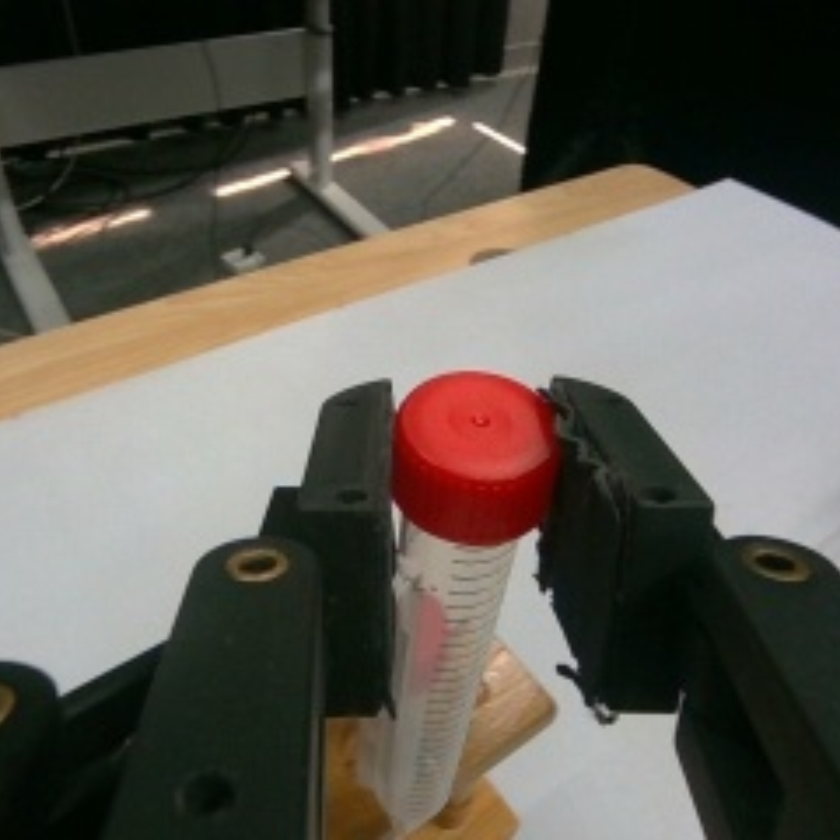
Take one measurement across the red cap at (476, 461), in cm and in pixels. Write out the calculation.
Actual size ≈ 2.0 cm
Edges: (476, 372), (476, 544)
Size in pixels = 544 − 372 = 172 px
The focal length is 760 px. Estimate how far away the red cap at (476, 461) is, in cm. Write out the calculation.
Distance = focal length × actual size / size in pixels = 760 × 2.0 / 172 = 8.8 cm
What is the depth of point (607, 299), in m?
0.512
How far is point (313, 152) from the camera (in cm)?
187.0
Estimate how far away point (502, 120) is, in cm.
239.5
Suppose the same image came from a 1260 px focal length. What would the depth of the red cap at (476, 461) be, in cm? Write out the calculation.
Distance = focal length × actual size / size in pixels = 1260 × 2.0 / 172 = 14.7 cm
